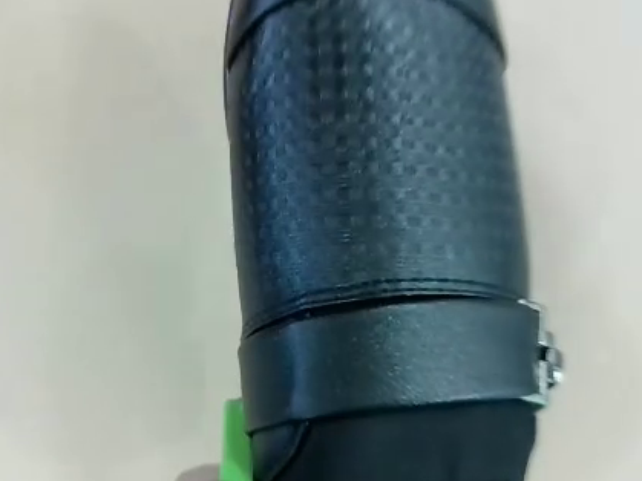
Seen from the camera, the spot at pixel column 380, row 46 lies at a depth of 105 millimeters.
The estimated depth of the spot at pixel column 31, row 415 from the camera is 327 millimeters.
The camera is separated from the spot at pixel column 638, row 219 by 303 millimeters.
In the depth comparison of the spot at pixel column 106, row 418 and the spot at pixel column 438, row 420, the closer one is the spot at pixel column 438, row 420.
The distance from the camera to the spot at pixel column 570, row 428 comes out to 324 millimeters.
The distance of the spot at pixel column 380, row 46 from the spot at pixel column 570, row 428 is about 310 millimeters.
